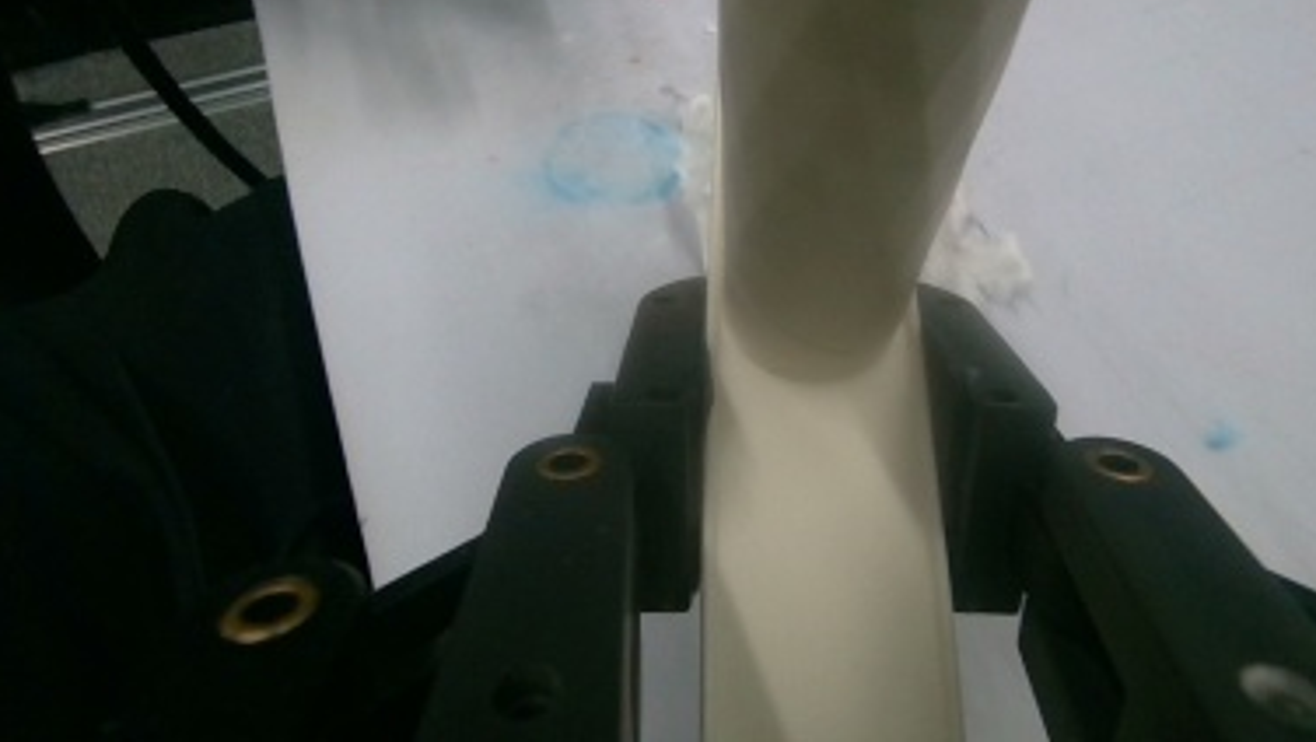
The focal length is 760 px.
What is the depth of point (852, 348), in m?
0.09
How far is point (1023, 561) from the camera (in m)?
0.08
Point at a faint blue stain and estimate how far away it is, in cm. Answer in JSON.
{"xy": [610, 159], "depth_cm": 26.7}
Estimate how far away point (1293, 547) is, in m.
0.20
